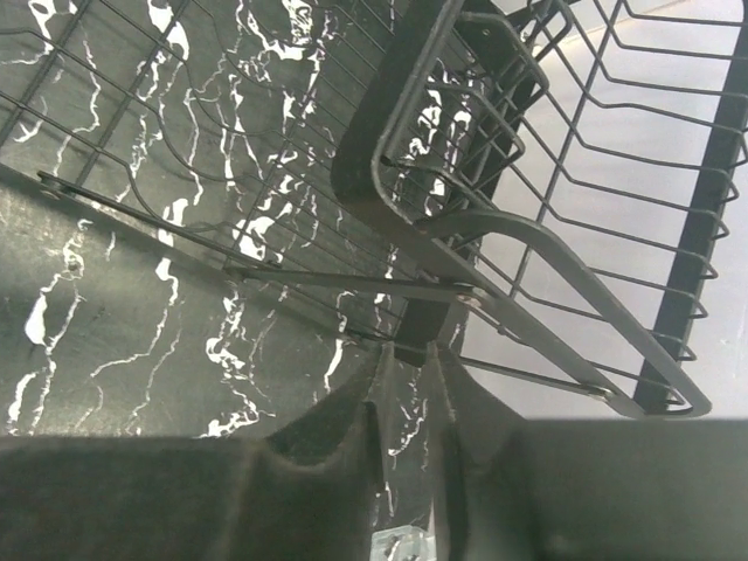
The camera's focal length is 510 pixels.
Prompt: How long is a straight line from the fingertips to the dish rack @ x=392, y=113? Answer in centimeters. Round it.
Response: It measures 7 cm.

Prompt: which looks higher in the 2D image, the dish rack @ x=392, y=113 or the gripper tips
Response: In the 2D image, the dish rack @ x=392, y=113 appears higher than the gripper tips.

